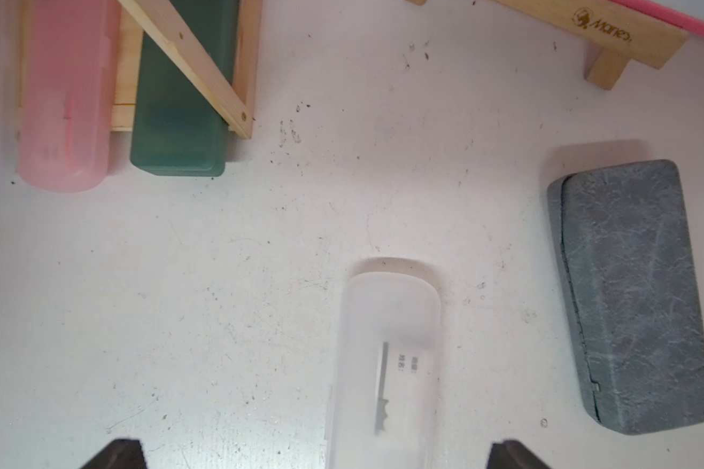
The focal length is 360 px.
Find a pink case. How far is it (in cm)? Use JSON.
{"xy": [77, 12], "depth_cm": 31.4}
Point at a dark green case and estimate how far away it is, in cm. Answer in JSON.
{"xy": [180, 132], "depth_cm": 27.7}
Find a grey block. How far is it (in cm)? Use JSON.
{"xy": [618, 221], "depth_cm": 23.3}
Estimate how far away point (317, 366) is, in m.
0.290
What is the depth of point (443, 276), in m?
0.282
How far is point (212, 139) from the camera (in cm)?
27.7
